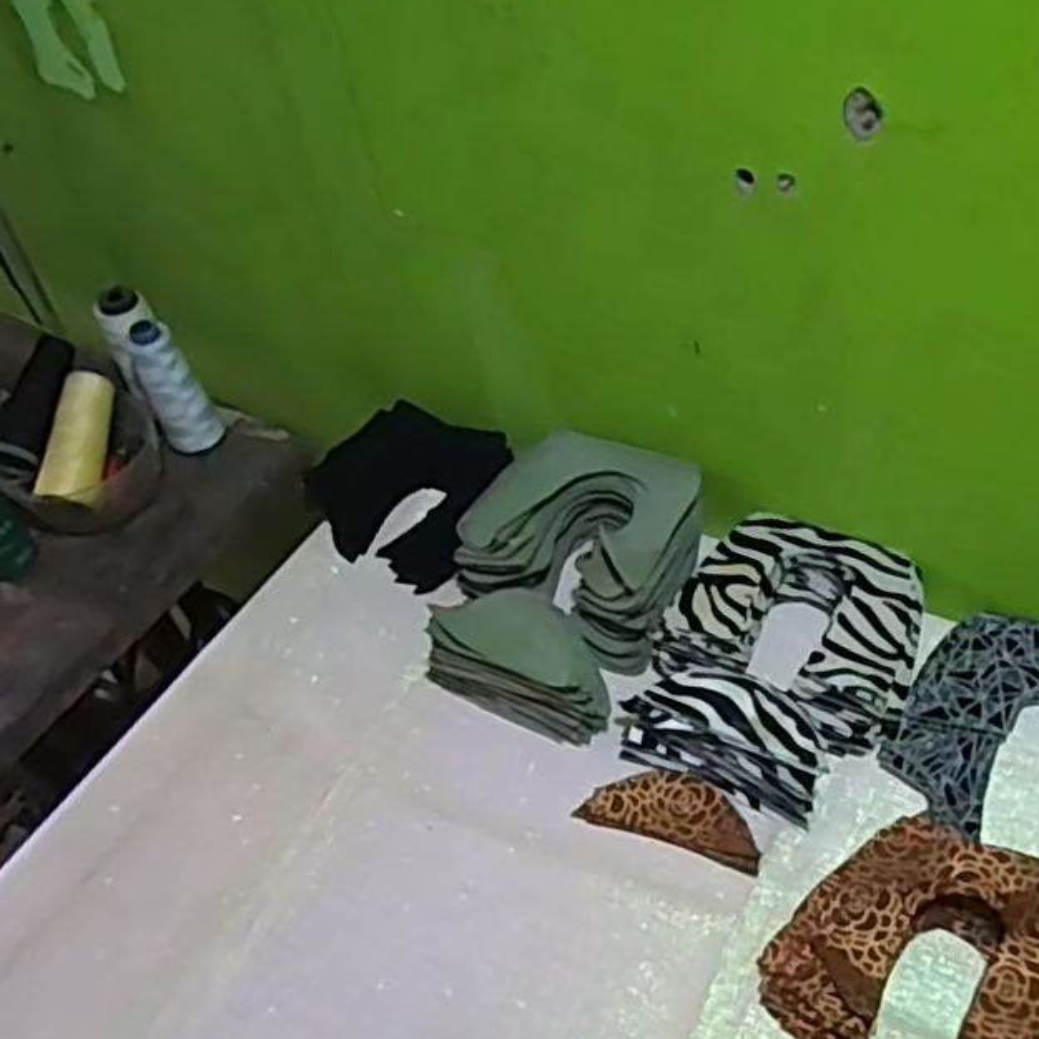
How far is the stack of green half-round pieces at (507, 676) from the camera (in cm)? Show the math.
Opposite edges: (426, 625), (610, 709)
True size ≈ 13.3 cm
Apparent size = √((610 - 426)² + (709 - 625)²) = 202 px
Focal length ≈ 1030 px
Distance = focal length × true size / apparent size = 1030 × 13.3 / 202 = 67.8 cm
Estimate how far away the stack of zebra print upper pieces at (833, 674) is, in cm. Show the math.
Opposite edges: (691, 572), (914, 676)
True size ≈ 16.6 cm
Apparent size = √((914 - 691)² + (676 - 572)²) = 246 px
Distance = focal length × true size / apparent size = 1030 × 16.6 / 246 = 69.5 cm
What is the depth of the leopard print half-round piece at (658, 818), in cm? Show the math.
Opposite edges: (574, 810), (759, 869)
True size ≈ 12.1 cm
Apparent size = √((759 - 574)² + (869 - 810)²) = 194 px
Distance = focal length × true size / apparent size = 1030 × 12.1 / 194 = 64.2 cm
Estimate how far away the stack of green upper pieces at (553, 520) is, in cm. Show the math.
Opposite edges: (485, 490), (682, 585)
True size ≈ 15.8 cm
Apparent size = √((682 - 485)² + (585 - 490)²) = 219 px
Distance = focal length × true size / apparent size = 1030 × 15.8 / 219 = 74.3 cm
